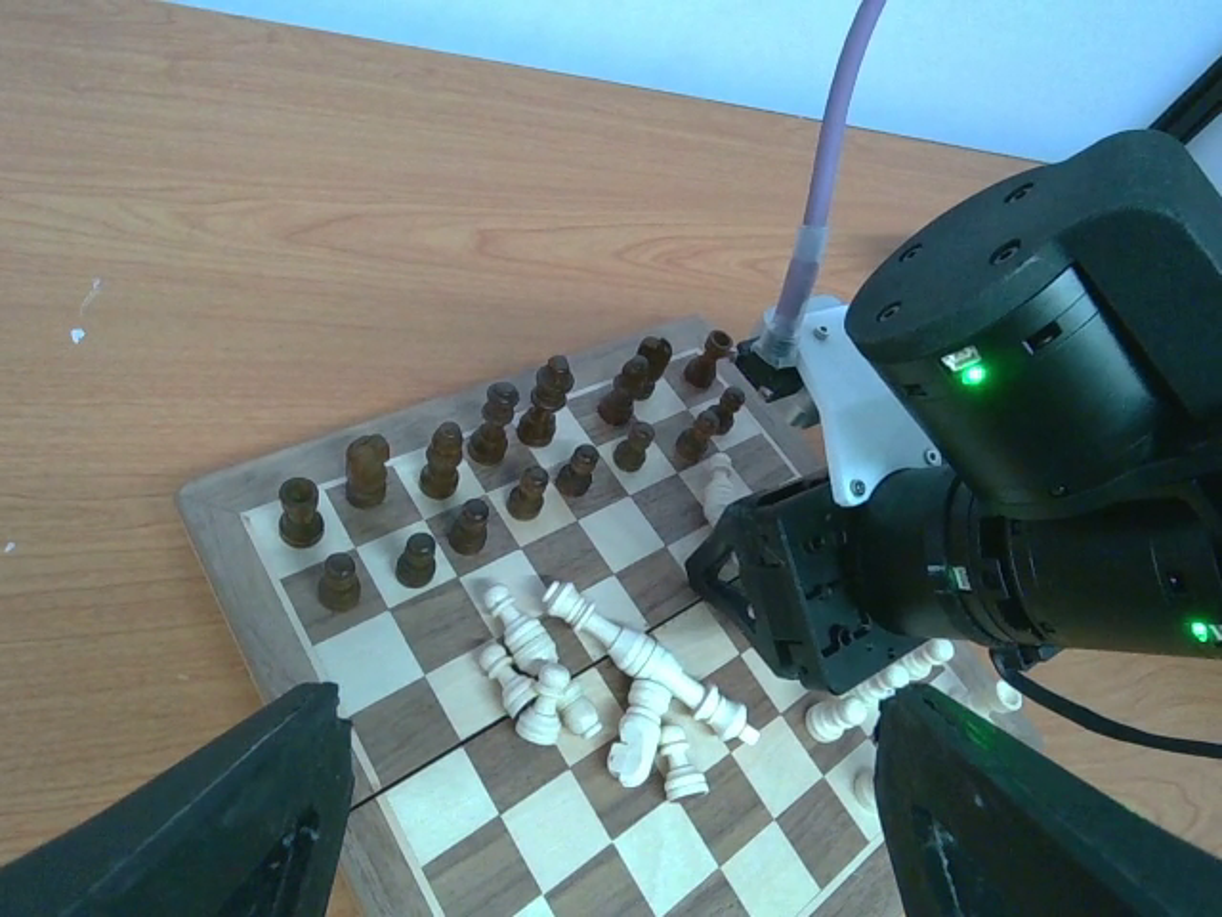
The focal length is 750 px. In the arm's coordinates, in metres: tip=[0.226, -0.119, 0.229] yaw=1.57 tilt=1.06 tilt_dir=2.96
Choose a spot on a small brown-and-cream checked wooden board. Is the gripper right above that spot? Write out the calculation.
Small brown-and-cream checked wooden board: at (472, 822)
Spot straight below the gripper: (433, 878)
Gap right in the picture ~ 0.011 m
Gap up in the picture ~ 0.018 m
Picture right, in the arm's axes = (cos(yaw), sin(yaw)) = (cos(1.57), sin(1.57)) = (0.001, 1.000)
Picture up, in the arm's axes = (-sin(yaw), cos(yaw)) = (-1.000, 0.001)
Move = gap right * picture right + gap up * picture up = 0.011 * (0.001, 1.000) + 0.018 * (-1.000, 0.001) = (-0.018, 0.011) m
New position = tip + move = (0.226, -0.119) + (-0.018, 0.011) = (0.208, -0.108) m
Distance to move = sqrt((-0.018)**2 + 0.011**2) = 0.021 m
Lined up (within 0.02 m)? 0.021 >= 0.02, so no
